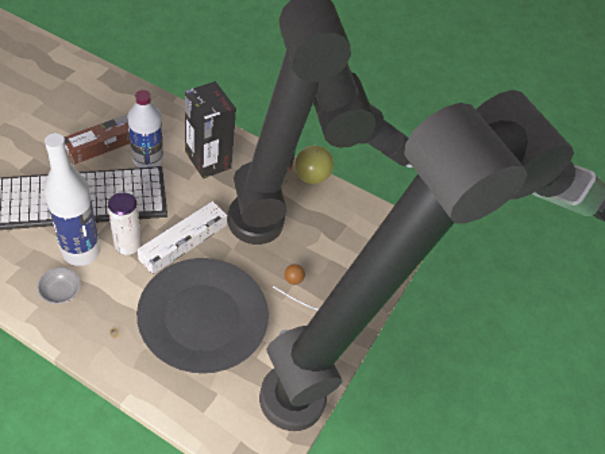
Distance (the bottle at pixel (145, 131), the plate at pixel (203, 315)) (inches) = 15.5
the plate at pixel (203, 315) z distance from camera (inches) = 46.5
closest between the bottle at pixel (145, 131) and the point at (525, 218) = bottle at pixel (145, 131)
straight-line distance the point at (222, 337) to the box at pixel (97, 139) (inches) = 20.5
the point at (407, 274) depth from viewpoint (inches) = 31.7
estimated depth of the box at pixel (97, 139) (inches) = 53.4
